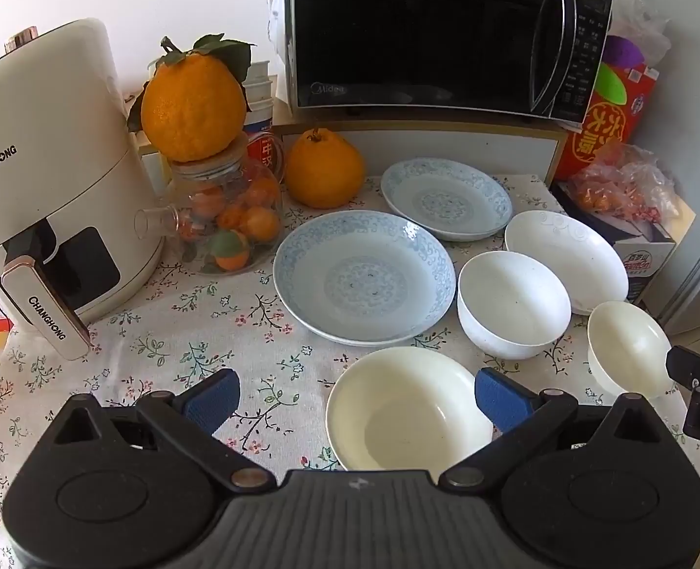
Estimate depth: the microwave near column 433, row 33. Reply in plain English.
About 0.35 metres from the camera.
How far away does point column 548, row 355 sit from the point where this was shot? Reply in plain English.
Somewhere near 0.31 metres.
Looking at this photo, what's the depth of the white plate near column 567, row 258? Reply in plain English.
Roughly 0.41 metres.
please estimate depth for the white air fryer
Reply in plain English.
About 0.22 metres.
